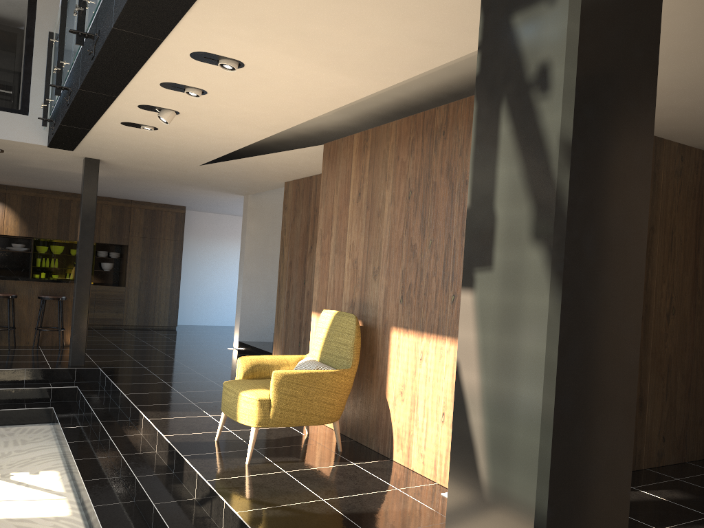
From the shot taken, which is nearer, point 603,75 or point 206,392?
point 603,75

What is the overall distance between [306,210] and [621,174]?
7.44 meters

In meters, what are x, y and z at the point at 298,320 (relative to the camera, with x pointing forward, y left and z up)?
(8.12, 0.71, -0.63)

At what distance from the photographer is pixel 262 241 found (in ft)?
35.1

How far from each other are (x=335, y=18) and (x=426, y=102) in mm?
2547

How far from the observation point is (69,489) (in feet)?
16.8

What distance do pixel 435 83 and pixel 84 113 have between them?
3102mm

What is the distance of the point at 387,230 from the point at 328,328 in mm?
954

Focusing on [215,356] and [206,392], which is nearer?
[206,392]

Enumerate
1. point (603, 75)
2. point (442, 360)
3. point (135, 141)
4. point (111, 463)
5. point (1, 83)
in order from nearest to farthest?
point (603, 75)
point (442, 360)
point (111, 463)
point (135, 141)
point (1, 83)

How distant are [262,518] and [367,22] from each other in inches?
108

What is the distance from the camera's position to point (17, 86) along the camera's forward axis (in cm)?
2555

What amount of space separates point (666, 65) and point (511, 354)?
3302mm

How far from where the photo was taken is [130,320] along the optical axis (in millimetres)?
12869

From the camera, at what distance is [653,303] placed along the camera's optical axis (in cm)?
494

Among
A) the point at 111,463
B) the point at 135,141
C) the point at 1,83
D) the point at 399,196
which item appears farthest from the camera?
the point at 1,83

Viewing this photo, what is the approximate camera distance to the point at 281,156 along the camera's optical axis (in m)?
6.86

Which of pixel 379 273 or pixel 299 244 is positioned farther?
pixel 299 244

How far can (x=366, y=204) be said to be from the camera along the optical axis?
529 centimetres

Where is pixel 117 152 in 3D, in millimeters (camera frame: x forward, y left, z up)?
(7317, 2810, 1441)

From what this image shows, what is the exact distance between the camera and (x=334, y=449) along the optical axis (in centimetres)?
490

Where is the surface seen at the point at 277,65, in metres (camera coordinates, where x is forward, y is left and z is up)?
(3.86, 0.47, 1.31)

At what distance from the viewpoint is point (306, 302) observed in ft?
26.1
